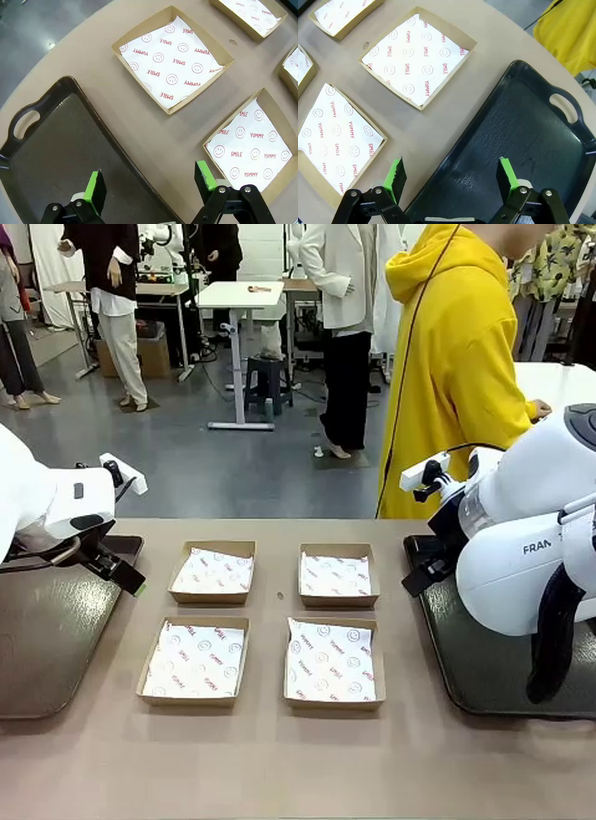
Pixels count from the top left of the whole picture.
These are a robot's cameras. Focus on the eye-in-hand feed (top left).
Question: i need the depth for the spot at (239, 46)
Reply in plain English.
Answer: Maybe 25.1 cm.

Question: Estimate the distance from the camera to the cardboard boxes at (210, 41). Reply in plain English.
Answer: The cardboard boxes at (210, 41) sit about 24.3 cm away.

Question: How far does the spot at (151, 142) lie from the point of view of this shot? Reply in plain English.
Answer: That's 24.3 cm.

